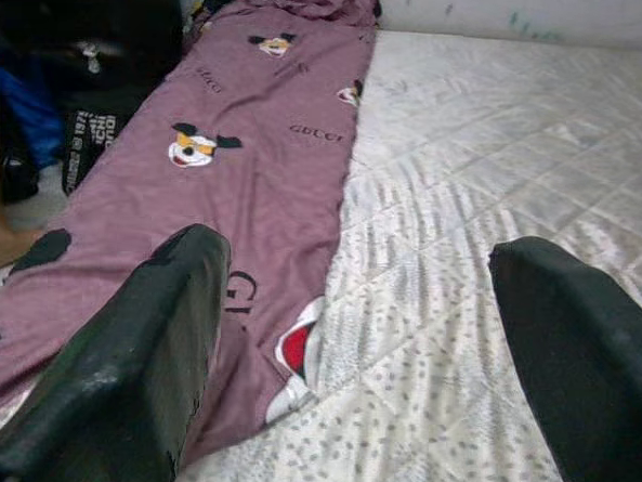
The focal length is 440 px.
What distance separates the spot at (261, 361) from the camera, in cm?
45.3cm
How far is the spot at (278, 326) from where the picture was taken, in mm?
488mm
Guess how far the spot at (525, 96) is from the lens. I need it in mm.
984mm
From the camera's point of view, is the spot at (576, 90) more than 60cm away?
yes
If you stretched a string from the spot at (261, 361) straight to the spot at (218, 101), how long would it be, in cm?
59.6cm
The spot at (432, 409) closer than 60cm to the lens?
yes
